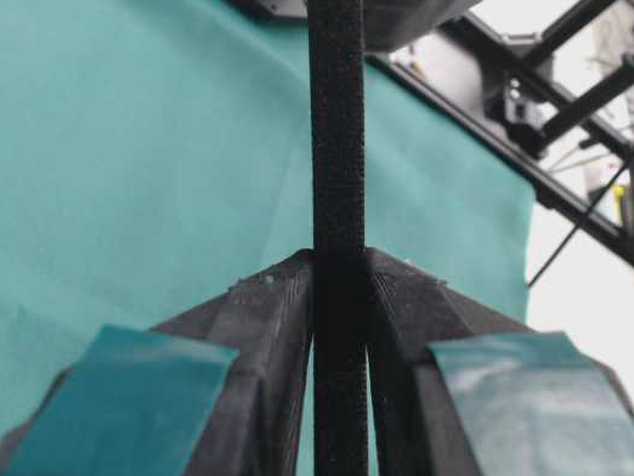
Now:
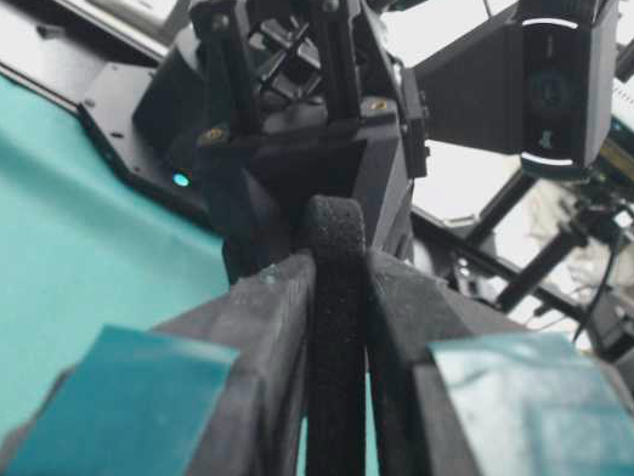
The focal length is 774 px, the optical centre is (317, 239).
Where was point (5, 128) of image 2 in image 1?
out of view
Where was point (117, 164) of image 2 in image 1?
out of view
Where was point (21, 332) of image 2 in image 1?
[47, 101]
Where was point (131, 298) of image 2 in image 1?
[163, 80]
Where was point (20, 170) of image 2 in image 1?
out of view
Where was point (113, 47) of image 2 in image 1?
out of view
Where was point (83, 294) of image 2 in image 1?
[113, 70]
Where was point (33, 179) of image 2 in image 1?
out of view
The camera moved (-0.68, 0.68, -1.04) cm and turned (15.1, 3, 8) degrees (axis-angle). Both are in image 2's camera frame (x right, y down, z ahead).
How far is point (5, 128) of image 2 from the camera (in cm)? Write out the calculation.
Same point in image 1: out of view, so can't triangulate
Depth by eye ≈ 51.6 cm
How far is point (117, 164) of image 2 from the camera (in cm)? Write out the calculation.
Same point in image 1: out of view, so can't triangulate
Depth by eye ≈ 56.6 cm
